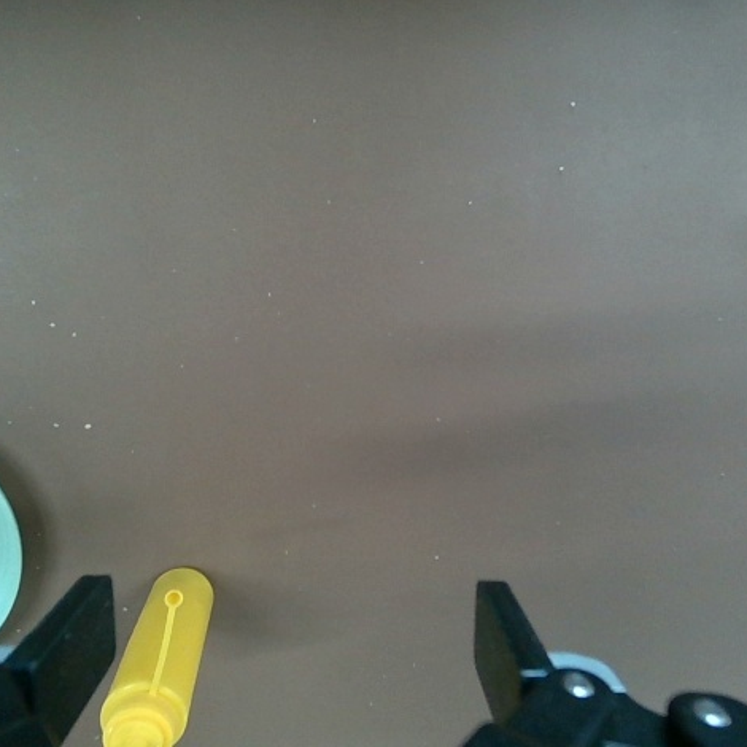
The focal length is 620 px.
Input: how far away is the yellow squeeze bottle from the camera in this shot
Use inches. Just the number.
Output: 13.0
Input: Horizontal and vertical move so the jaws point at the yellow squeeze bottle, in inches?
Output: left by 3.7; down by 5.7
